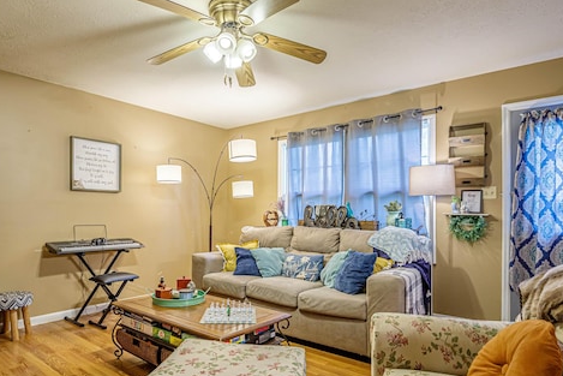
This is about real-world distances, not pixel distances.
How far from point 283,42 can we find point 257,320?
1.74 metres

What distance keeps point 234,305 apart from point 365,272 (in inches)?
44.8

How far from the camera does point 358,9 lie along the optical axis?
243cm

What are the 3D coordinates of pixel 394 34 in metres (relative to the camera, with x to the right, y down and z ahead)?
(0.81, -1.10, 2.78)

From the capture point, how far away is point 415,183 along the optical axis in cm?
347

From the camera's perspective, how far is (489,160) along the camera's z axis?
346 cm

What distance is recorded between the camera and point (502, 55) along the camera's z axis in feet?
10.5

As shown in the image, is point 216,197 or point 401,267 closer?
point 401,267

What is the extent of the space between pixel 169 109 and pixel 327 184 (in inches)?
84.6

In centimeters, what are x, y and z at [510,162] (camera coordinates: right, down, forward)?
(203, -21, 339)

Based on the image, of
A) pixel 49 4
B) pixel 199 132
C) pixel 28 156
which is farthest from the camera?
pixel 199 132

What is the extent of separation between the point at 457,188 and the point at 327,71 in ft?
5.43

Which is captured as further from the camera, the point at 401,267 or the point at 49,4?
the point at 401,267

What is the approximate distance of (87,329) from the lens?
322 cm

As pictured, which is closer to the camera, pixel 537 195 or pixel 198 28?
pixel 198 28

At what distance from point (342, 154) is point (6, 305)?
3592 mm

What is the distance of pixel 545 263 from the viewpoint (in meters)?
3.14

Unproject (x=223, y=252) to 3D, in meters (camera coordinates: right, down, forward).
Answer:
(-0.64, 0.72, 3.91)

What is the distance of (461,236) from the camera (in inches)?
138

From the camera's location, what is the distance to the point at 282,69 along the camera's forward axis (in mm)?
3355

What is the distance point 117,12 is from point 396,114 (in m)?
2.76

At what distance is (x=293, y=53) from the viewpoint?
2451mm

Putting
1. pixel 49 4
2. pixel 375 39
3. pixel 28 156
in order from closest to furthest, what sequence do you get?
pixel 49 4
pixel 375 39
pixel 28 156
